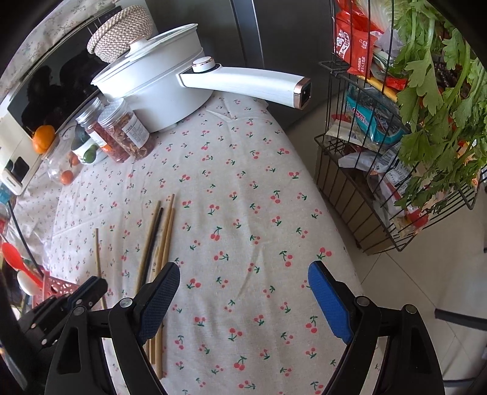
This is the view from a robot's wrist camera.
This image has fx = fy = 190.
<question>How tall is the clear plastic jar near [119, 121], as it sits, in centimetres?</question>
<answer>I'd say 12.0 centimeters.</answer>
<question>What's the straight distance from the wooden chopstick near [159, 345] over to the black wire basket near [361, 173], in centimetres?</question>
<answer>Just about 43.6 centimeters.</answer>
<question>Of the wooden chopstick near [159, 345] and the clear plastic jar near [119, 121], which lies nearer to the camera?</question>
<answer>The wooden chopstick is closer to the camera.</answer>
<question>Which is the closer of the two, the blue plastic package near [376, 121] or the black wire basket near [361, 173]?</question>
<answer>Closer: the blue plastic package</answer>
